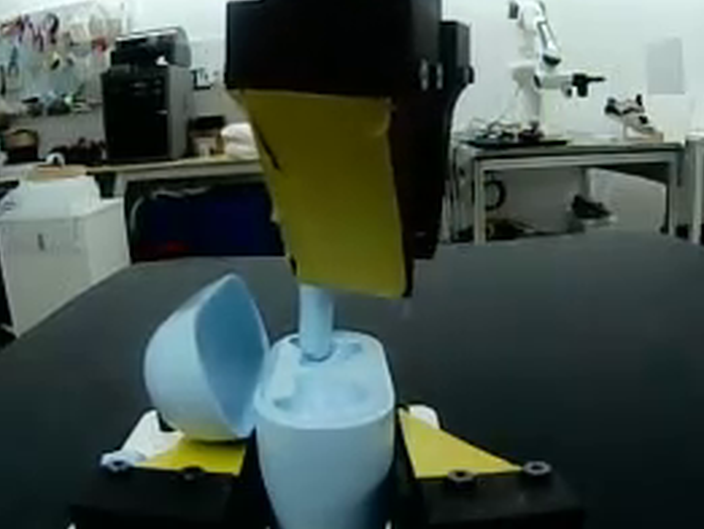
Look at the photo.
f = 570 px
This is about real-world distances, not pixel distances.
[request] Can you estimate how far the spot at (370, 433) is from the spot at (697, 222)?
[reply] Around 10.8 feet.
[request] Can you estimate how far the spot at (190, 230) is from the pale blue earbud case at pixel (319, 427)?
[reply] Around 9.1 feet.
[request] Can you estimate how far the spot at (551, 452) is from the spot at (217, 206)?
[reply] Around 8.6 feet.
